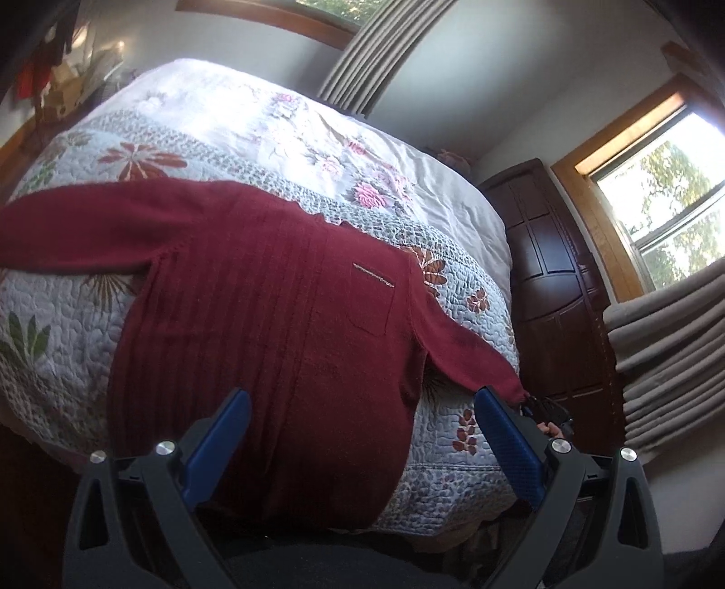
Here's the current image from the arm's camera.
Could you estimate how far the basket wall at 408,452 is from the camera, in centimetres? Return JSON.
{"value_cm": null}

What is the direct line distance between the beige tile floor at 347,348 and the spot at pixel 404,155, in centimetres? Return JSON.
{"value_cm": null}

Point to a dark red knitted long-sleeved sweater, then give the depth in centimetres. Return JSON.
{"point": [254, 308], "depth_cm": 44.7}

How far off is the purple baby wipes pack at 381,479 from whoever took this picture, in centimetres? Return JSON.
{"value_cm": null}

